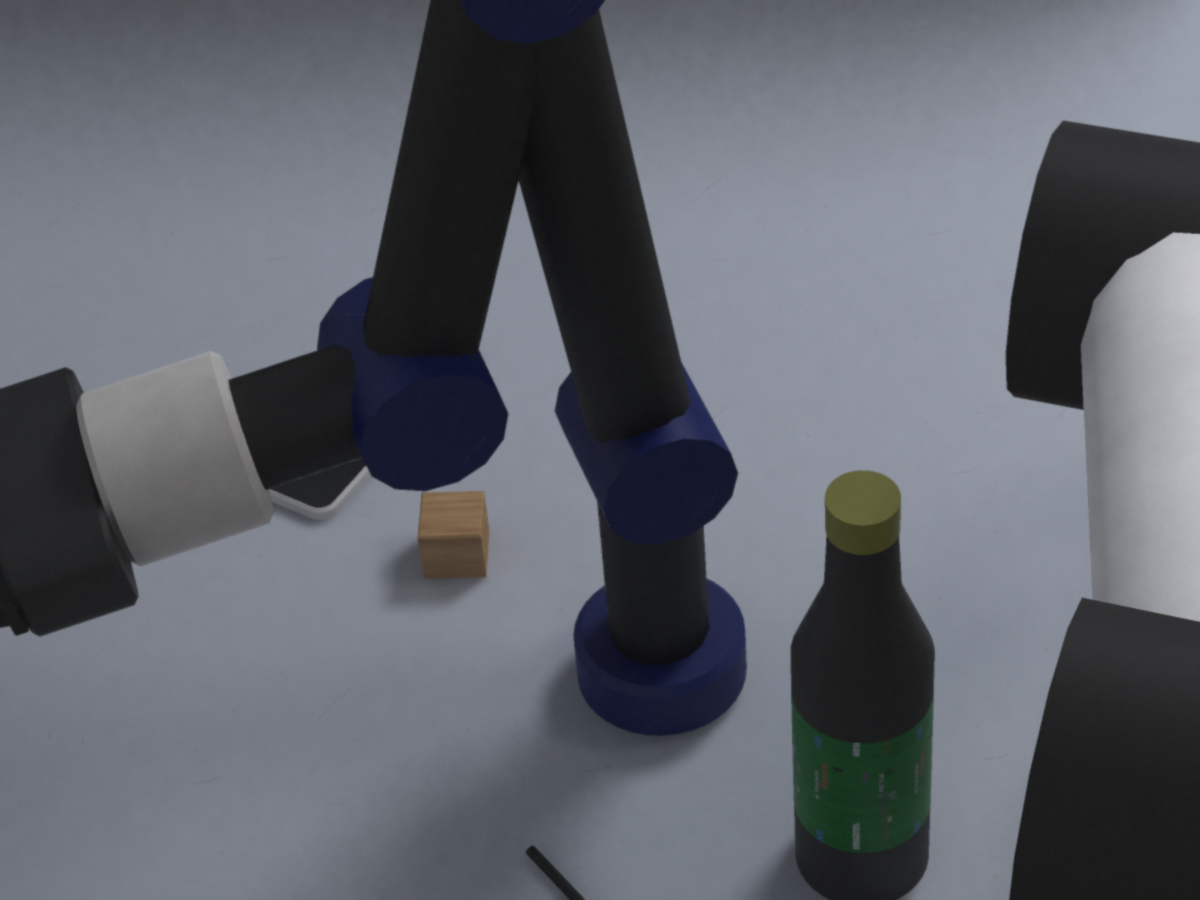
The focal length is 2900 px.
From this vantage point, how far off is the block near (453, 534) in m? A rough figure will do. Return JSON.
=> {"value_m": 1.4}
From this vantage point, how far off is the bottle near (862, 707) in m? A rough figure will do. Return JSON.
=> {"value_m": 1.2}
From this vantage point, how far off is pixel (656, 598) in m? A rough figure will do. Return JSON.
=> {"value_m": 1.3}
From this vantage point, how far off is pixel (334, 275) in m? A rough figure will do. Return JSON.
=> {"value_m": 1.6}
